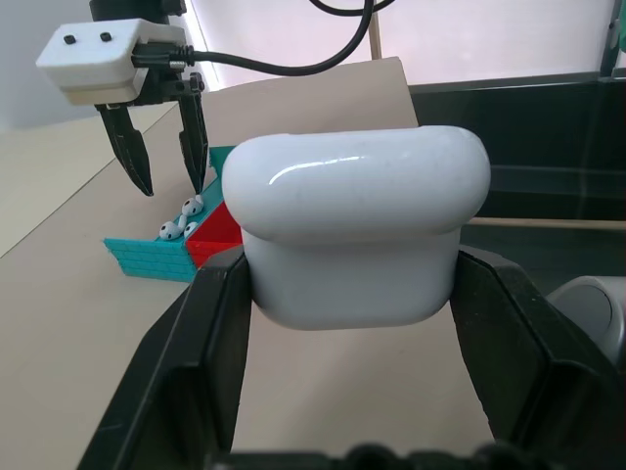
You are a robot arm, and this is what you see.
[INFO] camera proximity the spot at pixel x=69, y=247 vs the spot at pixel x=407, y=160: The spot at pixel x=407, y=160
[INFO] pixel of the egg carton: Egg carton not found
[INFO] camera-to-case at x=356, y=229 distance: 7 cm
